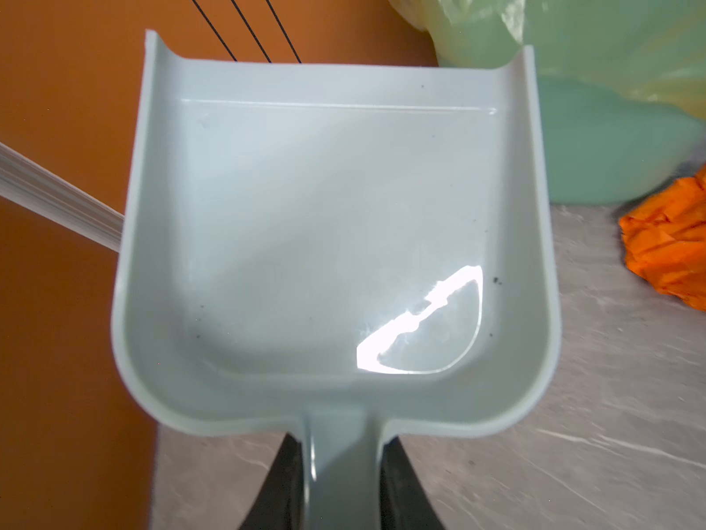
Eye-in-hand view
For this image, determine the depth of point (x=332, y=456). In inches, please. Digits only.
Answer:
3.0
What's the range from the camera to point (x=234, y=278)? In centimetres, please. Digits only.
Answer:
10.5
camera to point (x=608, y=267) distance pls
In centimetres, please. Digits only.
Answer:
27.7
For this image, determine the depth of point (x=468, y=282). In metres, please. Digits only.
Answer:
0.106
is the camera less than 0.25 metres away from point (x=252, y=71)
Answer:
yes
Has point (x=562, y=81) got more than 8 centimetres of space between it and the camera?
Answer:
yes
